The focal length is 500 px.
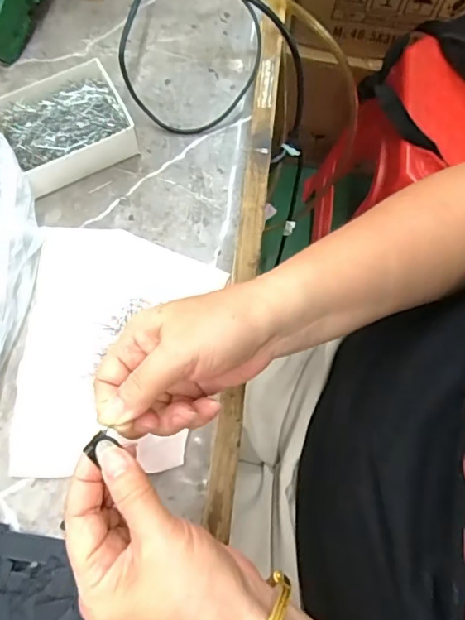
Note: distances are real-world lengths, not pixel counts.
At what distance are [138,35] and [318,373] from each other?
0.351 m

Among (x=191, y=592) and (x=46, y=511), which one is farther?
(x=46, y=511)

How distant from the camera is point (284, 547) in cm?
39.1

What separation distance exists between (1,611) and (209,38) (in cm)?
48.4

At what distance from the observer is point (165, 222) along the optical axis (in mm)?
408

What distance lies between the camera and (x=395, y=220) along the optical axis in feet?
1.081

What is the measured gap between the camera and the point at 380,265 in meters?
0.317

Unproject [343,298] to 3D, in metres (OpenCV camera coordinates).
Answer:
(0.066, -0.008, 0.309)

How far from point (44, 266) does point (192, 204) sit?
0.431 ft

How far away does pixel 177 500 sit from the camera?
35.1 cm

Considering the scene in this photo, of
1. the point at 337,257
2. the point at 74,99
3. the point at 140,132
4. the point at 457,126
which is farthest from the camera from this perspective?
the point at 457,126

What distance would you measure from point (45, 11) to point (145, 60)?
11.9cm

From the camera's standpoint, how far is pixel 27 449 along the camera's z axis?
34.6 cm

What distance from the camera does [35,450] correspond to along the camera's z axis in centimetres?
34.6

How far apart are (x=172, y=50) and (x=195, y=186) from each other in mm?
146

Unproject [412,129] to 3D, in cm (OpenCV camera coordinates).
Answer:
(21.8, -22.2, 62.4)

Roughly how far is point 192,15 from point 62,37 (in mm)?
127

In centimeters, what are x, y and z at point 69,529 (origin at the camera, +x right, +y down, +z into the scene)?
(-8.0, 10.8, 24.8)

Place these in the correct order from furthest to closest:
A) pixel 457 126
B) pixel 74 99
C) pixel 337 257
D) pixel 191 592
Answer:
pixel 457 126 → pixel 74 99 → pixel 337 257 → pixel 191 592

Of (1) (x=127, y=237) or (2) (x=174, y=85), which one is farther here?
(2) (x=174, y=85)

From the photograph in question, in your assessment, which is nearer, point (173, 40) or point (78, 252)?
point (78, 252)

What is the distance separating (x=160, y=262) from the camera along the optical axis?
393 millimetres

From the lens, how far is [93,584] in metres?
0.237
